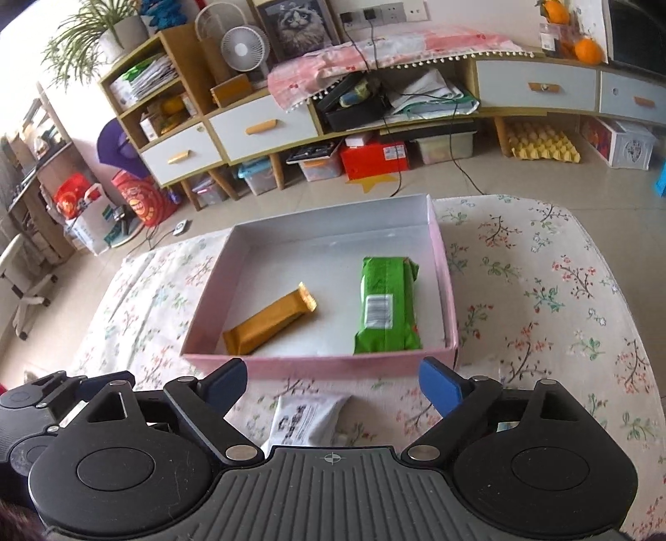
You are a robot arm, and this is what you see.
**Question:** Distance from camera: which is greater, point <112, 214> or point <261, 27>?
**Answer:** point <112, 214>

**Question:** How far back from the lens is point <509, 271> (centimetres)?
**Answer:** 28.3

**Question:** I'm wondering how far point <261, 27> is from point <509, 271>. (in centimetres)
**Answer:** 118.3

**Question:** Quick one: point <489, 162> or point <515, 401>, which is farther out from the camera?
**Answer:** point <489, 162>

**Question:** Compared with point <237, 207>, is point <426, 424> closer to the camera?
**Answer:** yep

